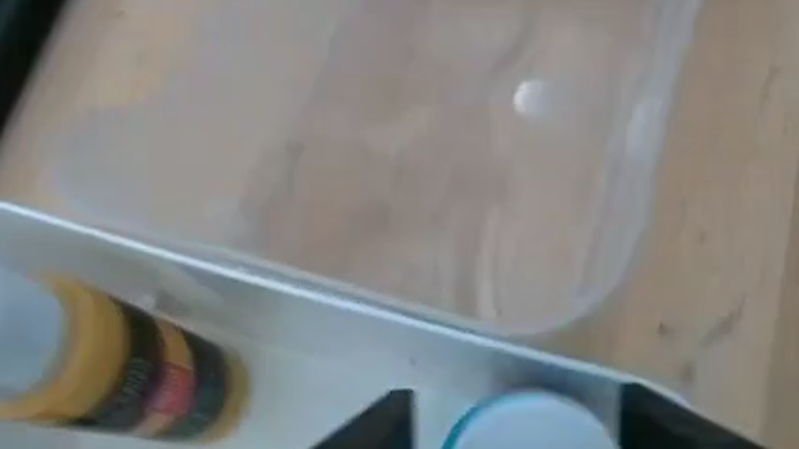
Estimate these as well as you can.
How far in the gripper's pointing direction does the yellow bottle @ (53,355) lie beyond the fingertips? A rough figure will do. About 18 mm.
In which direction and by how much should the end effector translate sideways to align with the yellow bottle @ (53,355)? A rough figure will do. Left: 94 mm.
